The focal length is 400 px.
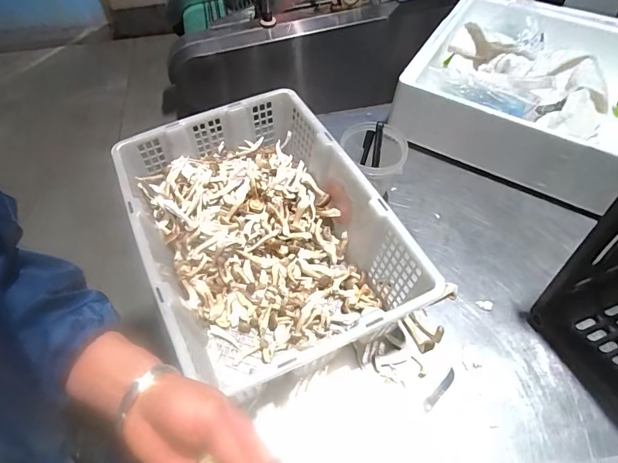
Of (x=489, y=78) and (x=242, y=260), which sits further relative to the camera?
(x=489, y=78)

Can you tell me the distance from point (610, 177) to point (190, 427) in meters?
0.88

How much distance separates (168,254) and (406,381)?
44.4 centimetres

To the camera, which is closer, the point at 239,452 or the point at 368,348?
the point at 239,452

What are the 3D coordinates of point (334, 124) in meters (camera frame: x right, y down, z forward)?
(0.060, -0.276, 1.036)

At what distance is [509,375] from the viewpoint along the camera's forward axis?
65.7cm

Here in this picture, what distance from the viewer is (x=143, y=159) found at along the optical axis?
0.73 metres

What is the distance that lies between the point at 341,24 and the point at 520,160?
71.8 centimetres

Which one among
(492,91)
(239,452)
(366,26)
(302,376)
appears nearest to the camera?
(239,452)

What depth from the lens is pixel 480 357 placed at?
0.67 meters

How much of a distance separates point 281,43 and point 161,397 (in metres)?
1.21

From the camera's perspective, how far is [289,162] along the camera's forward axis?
0.82m

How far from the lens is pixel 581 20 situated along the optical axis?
3.675ft

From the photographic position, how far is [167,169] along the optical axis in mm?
733

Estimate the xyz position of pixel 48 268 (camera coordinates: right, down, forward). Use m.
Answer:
(-0.254, 0.036, 0.360)

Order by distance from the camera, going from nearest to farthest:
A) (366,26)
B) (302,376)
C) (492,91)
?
1. (302,376)
2. (492,91)
3. (366,26)

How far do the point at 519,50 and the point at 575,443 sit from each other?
771mm

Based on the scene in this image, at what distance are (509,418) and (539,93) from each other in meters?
0.61

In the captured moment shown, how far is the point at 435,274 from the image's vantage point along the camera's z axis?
565 millimetres

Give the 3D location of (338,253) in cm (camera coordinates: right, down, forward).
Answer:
(5.1, 4.1, 74.6)

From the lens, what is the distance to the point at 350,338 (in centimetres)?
49.5

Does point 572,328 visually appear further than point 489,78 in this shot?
No

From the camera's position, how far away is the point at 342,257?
2.436 ft
